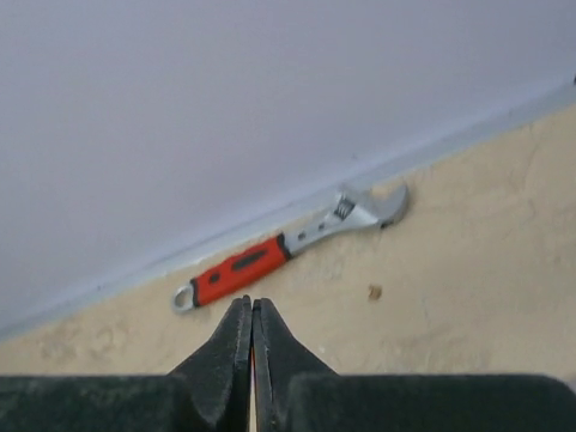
The surface at (42, 96) is at a depth of 43.3cm.
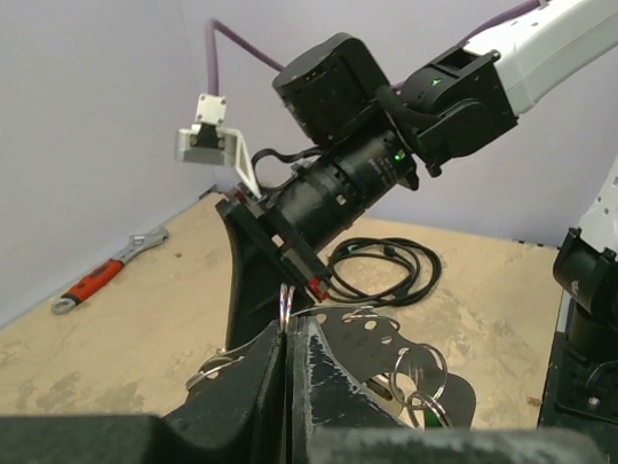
The surface at (278, 383) is at a depth of 10.9cm.
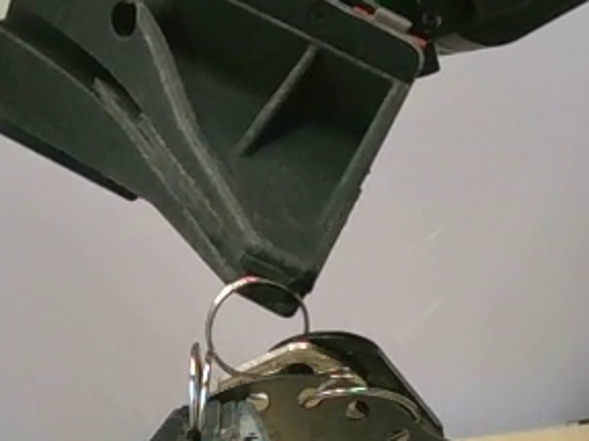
The surface at (243, 152) is at a depth of 17.2cm.
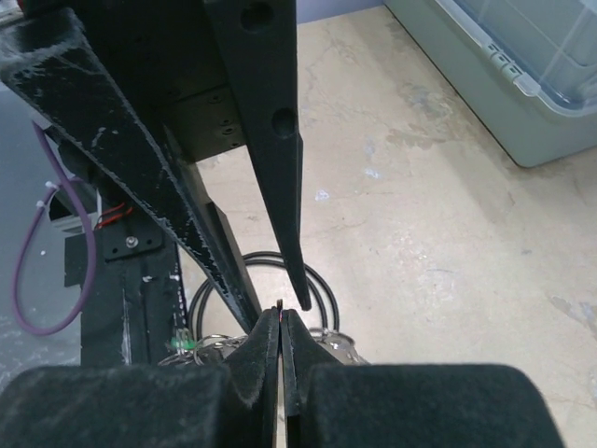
The surface at (268, 250) is at a depth of 46.0cm.
